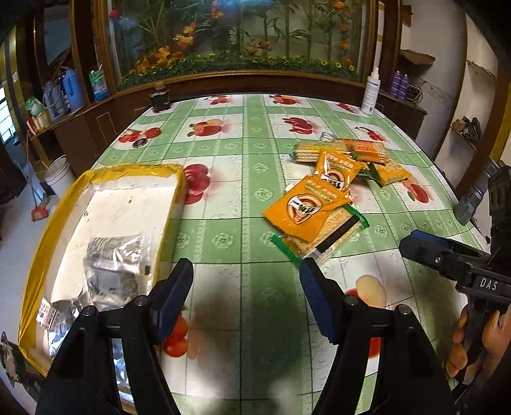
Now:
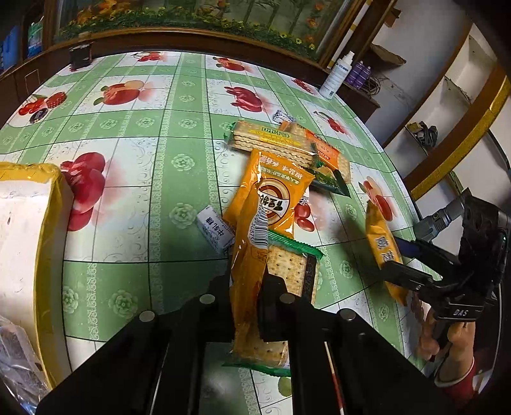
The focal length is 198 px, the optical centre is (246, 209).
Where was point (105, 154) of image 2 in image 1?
[207, 164]
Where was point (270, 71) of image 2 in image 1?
[317, 100]
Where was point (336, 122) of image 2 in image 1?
[376, 133]
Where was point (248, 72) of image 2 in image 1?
[299, 104]
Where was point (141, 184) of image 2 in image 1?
[235, 179]
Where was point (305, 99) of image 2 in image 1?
[348, 118]
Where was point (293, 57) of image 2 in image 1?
[339, 82]
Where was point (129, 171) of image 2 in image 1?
[226, 173]
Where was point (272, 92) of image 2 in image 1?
[320, 118]
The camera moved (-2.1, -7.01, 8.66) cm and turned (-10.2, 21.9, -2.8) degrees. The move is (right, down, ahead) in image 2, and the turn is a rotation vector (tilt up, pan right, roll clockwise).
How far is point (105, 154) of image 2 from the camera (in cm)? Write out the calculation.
In image 1: (207, 164)
Lens distortion: too large to triangulate
Depth: about 15.6 cm
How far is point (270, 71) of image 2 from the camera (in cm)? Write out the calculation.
In image 1: (317, 100)
Lens distortion: too large to triangulate
Depth: about 43.6 cm
